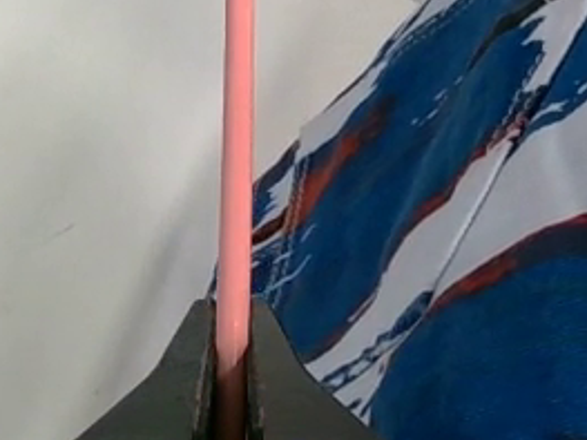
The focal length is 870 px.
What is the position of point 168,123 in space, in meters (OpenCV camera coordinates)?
(-0.081, -0.062, 0.559)

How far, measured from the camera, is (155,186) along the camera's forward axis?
1.751ft

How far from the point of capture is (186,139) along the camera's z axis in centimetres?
55.9

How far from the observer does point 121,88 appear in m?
0.559

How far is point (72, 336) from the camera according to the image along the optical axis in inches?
18.51

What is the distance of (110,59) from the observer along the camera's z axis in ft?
1.857

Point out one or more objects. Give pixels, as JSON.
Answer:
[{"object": "pink hanger", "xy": [239, 10]}]

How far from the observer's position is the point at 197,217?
1.755 feet

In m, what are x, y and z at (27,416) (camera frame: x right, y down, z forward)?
(-0.137, 0.101, 0.441)

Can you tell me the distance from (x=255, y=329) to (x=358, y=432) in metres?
0.039

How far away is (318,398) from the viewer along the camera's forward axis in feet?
0.332

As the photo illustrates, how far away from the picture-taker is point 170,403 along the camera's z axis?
0.321 ft
